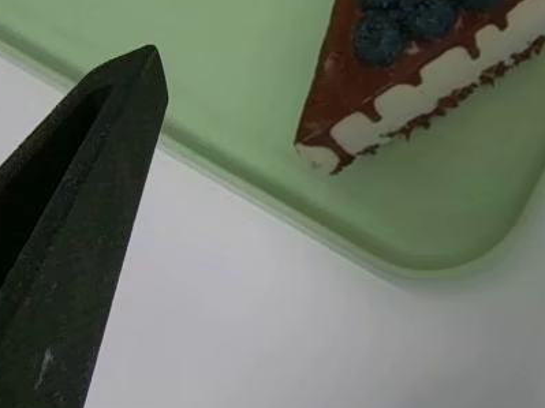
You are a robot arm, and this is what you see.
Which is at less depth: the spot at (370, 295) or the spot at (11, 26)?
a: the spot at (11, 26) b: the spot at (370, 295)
b
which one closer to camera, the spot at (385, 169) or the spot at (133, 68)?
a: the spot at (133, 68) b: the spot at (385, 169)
a
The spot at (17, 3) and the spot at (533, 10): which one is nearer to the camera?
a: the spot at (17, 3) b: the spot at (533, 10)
b
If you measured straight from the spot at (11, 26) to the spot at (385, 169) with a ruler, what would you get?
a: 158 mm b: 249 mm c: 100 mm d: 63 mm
a
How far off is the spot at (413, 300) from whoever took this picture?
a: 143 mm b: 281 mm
b
